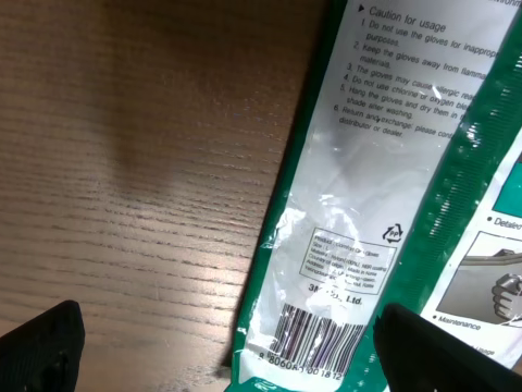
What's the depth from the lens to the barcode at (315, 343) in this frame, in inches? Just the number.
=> 6.2
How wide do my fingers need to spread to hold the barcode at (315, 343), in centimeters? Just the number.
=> 3.6
